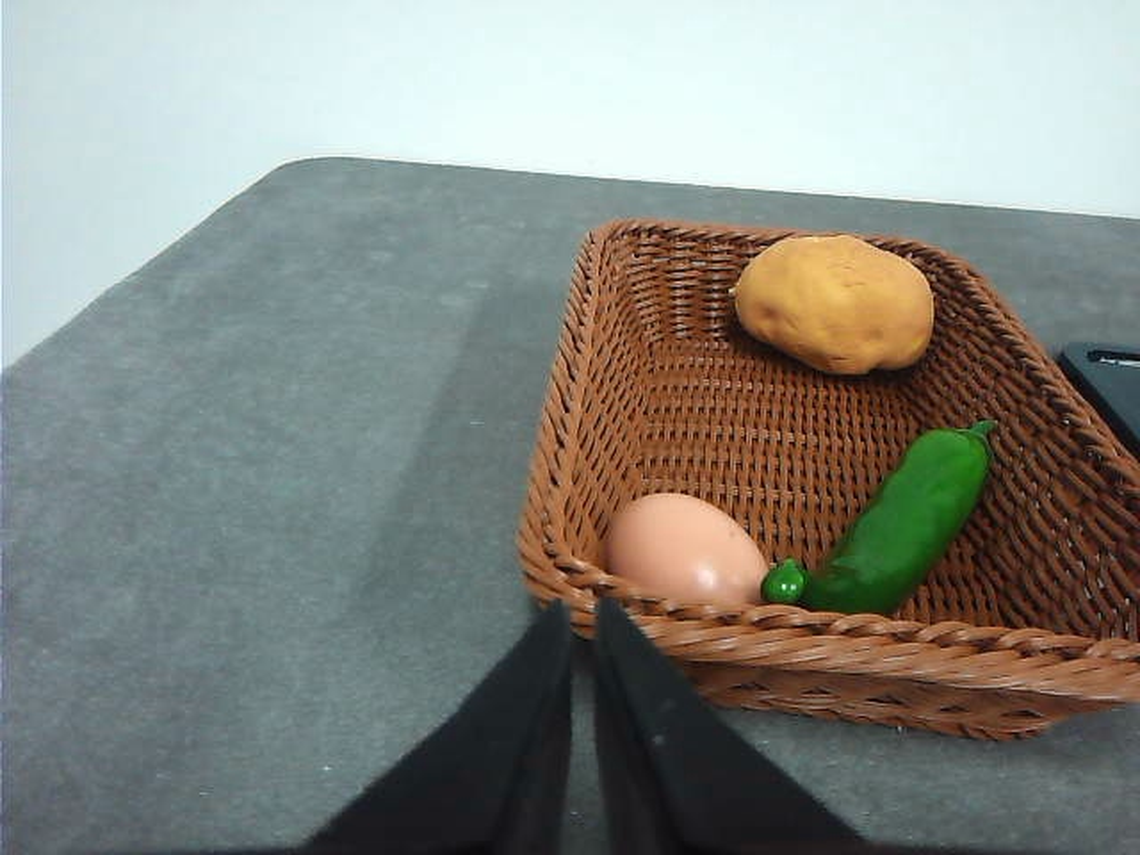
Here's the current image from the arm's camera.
will need to grip the lumpy orange-yellow fruit at pixel (841, 303), how wide is it
[m] Leave out the unit.
0.063

Need to know how long the lumpy orange-yellow fruit at pixel (841, 303) is before moving on. [m] Leave out the unit.
0.091

